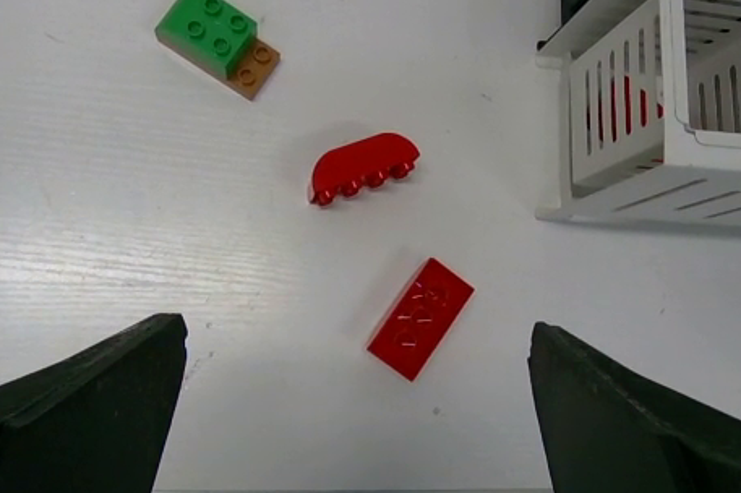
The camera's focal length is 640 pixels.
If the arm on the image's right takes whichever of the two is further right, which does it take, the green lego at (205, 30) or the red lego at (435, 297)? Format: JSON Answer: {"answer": "the red lego"}
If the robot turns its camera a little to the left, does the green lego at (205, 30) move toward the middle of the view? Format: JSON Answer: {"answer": "yes"}
